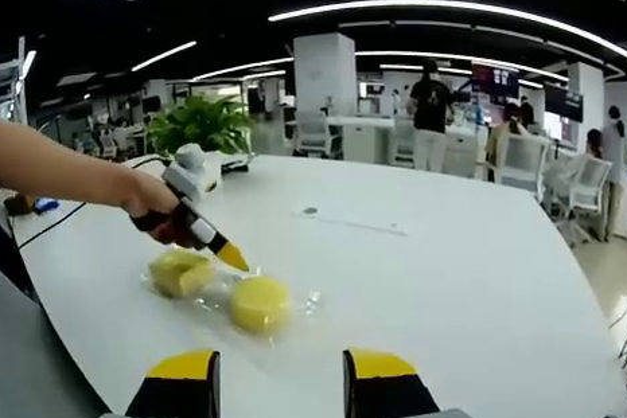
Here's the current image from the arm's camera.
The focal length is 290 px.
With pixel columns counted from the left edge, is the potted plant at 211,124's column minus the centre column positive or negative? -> negative
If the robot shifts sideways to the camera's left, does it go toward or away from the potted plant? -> toward
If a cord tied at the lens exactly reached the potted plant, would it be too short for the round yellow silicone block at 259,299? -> no
